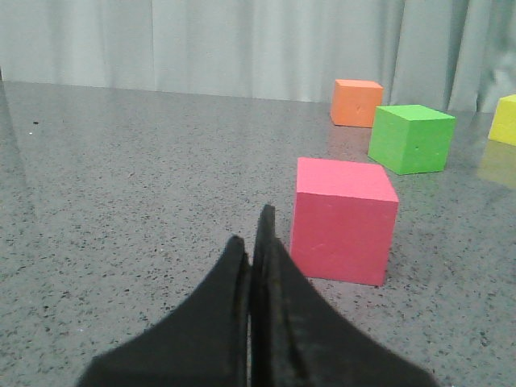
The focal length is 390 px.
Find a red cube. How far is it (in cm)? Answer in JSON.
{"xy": [347, 199], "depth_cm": 23.4}
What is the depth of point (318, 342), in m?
0.067
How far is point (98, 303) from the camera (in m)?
0.225
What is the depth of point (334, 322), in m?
0.075
